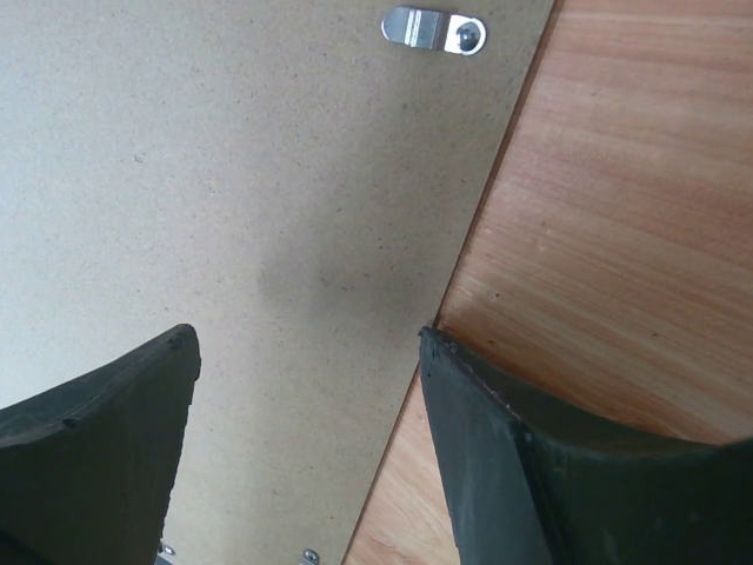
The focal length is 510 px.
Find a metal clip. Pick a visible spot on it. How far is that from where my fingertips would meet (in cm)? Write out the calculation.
Where the fingertips would meet: at (311, 341), depth ~ 14.9 cm
Metal clip: at (418, 28), depth ~ 11.7 cm
Ahead = object depth - fingertip depth = 11.7 - 14.9 = -3.2 cm
Right of the fingertips ~ 2.6 cm
Down from the fingertips ~ -7.6 cm
Distance = sqrt(ahead**2 + right**2 + down**2) = sqrt((-3.2)**2 + 2.6**2 + (-7.6)**2) = 8.6 cm
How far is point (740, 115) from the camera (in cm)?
8.6
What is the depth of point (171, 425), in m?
0.124
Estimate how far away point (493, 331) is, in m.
0.134
